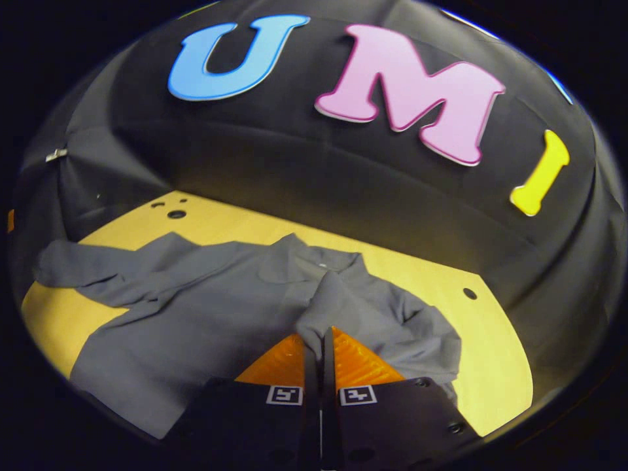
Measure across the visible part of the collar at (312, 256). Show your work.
Real size ~ 21.3 cm
Opposite edges: (262, 258), (362, 256)
Size in the image = sqrt((362 - 262)**2 + (258 - 256)**2) = 100 px
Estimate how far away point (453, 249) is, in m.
0.528
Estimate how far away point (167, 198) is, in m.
0.515
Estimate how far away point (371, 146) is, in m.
0.363
